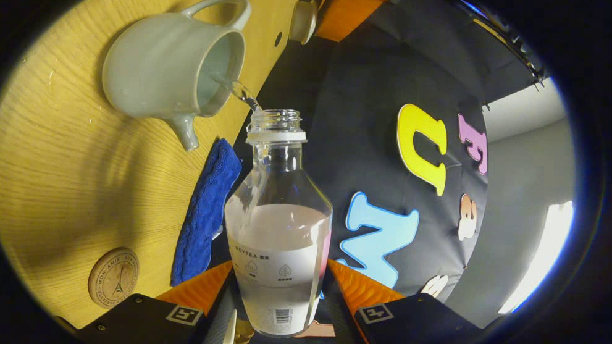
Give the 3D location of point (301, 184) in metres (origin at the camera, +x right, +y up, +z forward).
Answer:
(-0.002, -0.007, 0.097)

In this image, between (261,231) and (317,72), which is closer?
(261,231)

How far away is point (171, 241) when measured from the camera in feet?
0.874

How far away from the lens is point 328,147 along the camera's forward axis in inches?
21.02

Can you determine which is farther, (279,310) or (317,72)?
(317,72)

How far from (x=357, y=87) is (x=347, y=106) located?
0.083 m

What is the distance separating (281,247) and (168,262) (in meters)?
0.329

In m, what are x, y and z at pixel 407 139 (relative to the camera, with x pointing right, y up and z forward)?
(0.352, 0.124, 0.602)

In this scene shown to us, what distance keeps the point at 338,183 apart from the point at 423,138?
0.415m

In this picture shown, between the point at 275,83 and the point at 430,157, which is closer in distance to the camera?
the point at 275,83

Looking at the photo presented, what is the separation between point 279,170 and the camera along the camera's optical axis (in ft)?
0.315

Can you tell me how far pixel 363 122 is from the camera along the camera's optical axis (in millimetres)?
581

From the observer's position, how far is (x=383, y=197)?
54.6cm

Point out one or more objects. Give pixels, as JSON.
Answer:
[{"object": "light wood-grain desk", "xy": [68, 184]}]

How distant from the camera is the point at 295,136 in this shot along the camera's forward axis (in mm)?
94

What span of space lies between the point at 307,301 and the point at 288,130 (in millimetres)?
113

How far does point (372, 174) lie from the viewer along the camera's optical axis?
1.809ft

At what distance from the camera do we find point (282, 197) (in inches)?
3.55
